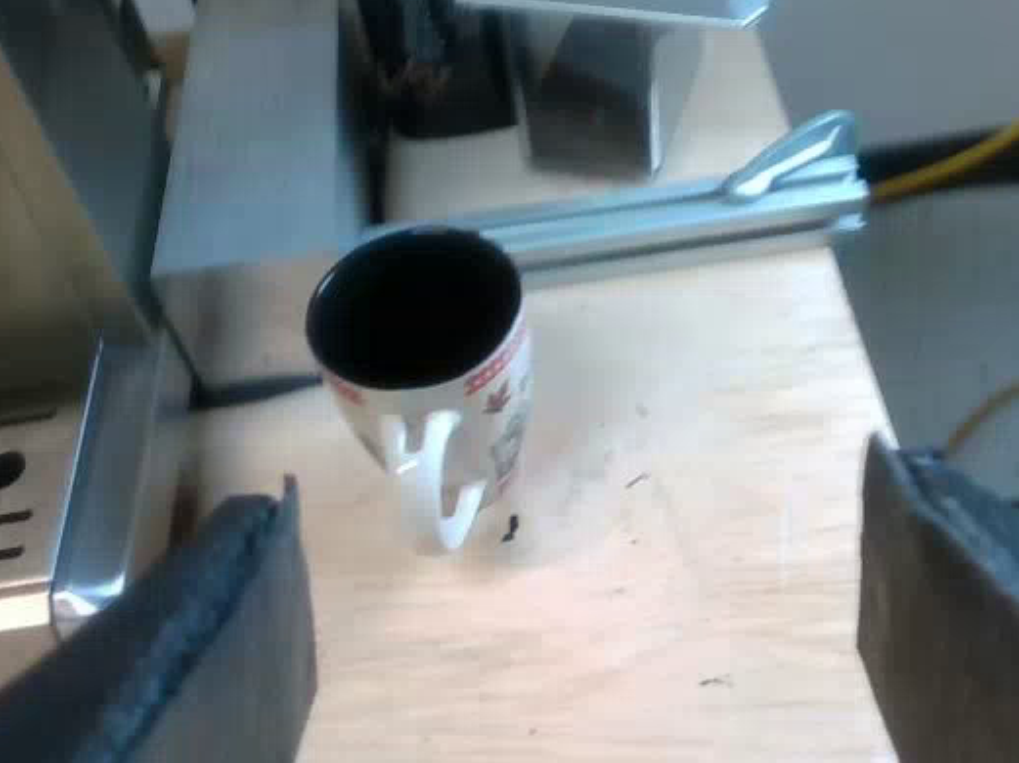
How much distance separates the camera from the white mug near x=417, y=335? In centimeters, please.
48.6
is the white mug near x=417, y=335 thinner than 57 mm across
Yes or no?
No.
